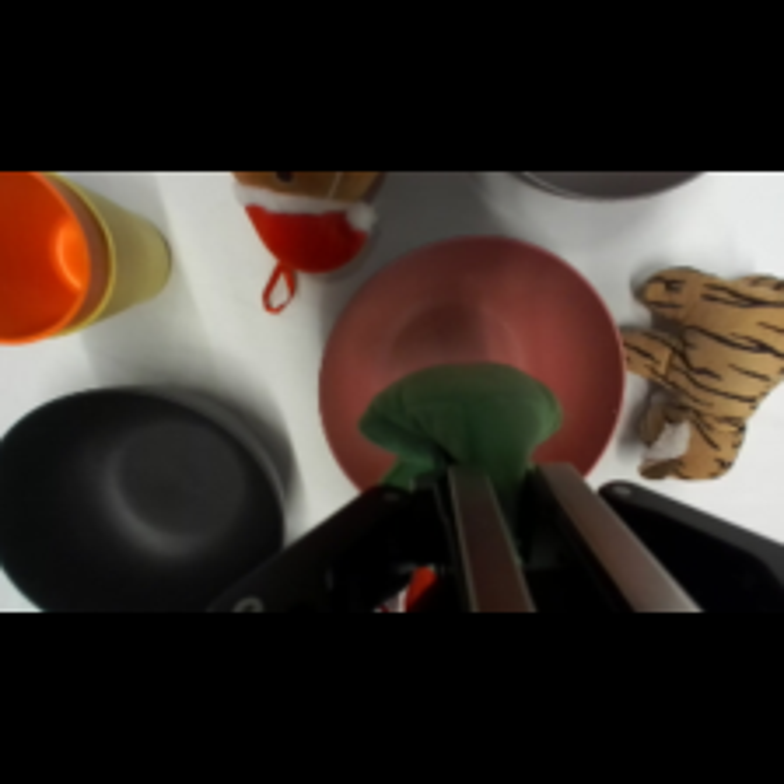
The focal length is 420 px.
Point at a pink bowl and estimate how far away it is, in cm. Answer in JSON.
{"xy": [474, 288], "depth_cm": 27.1}
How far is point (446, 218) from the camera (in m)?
0.273
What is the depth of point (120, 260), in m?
0.206
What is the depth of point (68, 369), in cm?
29.1
